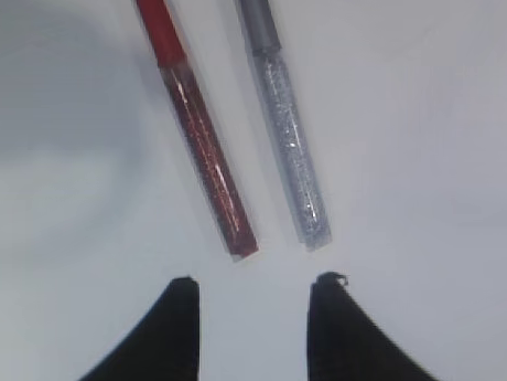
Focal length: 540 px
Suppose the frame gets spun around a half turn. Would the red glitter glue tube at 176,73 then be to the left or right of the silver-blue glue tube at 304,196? Right.
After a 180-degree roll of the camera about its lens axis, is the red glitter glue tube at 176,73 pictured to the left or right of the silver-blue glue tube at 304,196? Right.
